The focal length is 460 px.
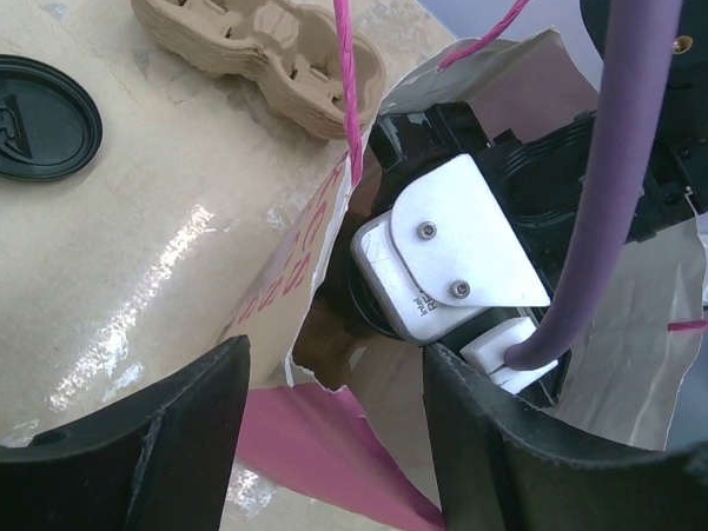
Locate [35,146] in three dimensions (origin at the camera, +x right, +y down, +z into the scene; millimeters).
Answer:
(-227, -85, 329)

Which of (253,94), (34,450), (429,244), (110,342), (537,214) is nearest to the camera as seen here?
(34,450)

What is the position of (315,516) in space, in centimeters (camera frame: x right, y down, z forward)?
(-3.1, 20.0, 36.2)

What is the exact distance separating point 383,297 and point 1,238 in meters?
0.308

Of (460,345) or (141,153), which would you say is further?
(141,153)

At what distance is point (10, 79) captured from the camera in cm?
33.0

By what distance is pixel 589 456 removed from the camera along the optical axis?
0.061m

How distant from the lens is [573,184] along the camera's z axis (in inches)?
6.95

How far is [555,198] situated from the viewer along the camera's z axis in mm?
181

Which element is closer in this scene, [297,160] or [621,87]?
[621,87]

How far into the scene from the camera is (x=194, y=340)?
355 mm

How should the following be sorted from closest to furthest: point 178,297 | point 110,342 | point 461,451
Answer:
point 461,451 < point 110,342 < point 178,297

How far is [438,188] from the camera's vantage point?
138mm

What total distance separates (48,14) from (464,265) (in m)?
0.416

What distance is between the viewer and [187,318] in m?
0.357

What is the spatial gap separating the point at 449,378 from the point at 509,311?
3.8 centimetres

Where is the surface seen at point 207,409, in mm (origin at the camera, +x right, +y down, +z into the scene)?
(-34, 34, 107)

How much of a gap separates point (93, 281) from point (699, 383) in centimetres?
78.3

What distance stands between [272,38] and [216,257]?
18.6 centimetres

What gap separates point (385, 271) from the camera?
0.447 feet

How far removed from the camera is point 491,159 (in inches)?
7.75

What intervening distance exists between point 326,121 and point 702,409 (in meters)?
0.667
